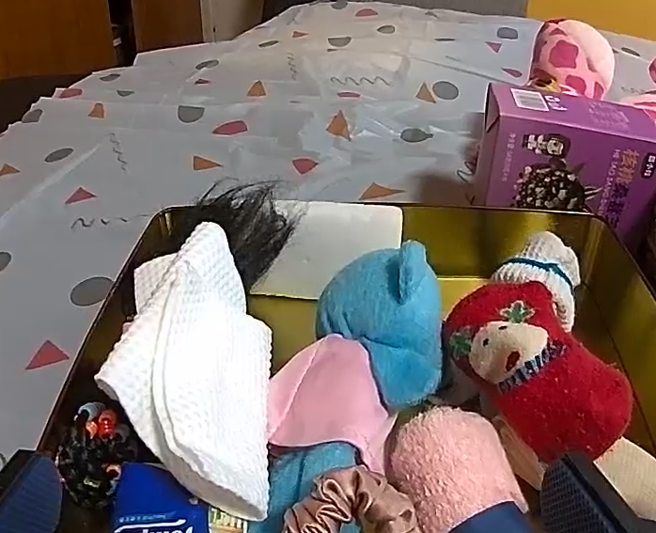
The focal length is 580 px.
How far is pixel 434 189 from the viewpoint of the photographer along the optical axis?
1.477 feet

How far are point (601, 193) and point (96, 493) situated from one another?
1.089 ft

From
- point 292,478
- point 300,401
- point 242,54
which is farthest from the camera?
point 242,54

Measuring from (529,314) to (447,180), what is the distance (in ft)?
0.76

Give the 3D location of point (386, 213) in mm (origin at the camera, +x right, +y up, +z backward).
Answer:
(33, 29, -319)

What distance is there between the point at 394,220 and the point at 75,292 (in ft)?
0.70

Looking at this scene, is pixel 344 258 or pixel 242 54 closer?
pixel 344 258

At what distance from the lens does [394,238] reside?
1.043 ft

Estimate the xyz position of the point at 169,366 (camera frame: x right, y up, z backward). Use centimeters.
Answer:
(-5.7, -3.6, -20.1)

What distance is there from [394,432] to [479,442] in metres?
0.04

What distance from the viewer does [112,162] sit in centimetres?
51.0

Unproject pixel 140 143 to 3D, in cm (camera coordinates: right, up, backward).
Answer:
(-18.2, 12.2, -53.7)

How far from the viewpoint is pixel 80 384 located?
9.14 inches

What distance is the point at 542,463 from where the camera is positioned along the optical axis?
0.731ft

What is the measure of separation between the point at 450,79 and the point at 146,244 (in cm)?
45.1

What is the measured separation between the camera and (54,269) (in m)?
0.38

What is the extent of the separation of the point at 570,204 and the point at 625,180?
41 mm

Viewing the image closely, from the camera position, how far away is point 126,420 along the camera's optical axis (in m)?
0.23

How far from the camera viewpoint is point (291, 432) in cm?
23.2

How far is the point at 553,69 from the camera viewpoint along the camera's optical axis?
0.42 m

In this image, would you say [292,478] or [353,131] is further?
[353,131]

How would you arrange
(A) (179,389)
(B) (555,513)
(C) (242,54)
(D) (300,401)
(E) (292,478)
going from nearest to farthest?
(B) (555,513) < (A) (179,389) < (E) (292,478) < (D) (300,401) < (C) (242,54)

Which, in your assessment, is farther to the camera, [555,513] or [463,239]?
[463,239]
